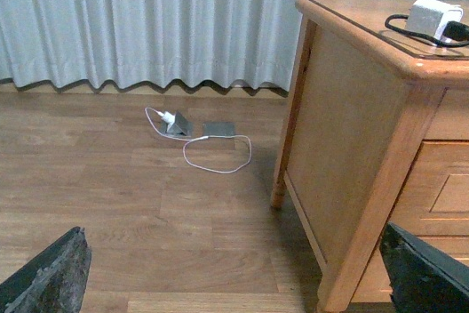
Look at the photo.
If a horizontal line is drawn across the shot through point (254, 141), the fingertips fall below it.
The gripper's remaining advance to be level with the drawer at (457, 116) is 28.3 cm.
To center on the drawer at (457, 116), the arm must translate right.
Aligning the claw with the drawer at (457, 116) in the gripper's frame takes 27.7 cm right and 7.5 cm down.
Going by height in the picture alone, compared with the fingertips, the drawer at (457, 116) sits higher.
